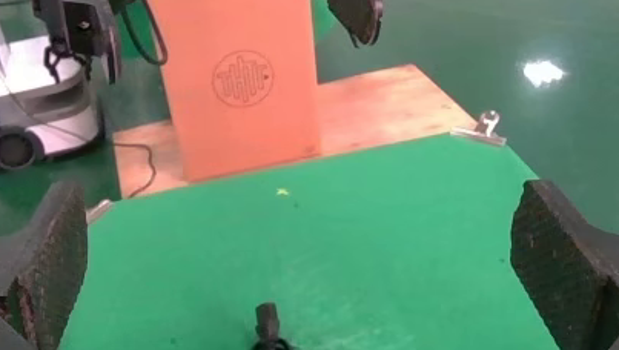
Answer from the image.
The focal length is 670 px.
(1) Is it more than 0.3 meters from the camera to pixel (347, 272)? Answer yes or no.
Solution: yes
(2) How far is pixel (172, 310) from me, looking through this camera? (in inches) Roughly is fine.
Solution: 26 inches
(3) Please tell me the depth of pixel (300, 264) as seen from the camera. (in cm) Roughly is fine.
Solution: 70 centimeters
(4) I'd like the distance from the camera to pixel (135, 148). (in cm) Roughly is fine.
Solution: 188 centimeters
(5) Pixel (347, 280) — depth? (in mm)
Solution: 683 millimeters
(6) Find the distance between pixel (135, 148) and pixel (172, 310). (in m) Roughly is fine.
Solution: 1.29 meters
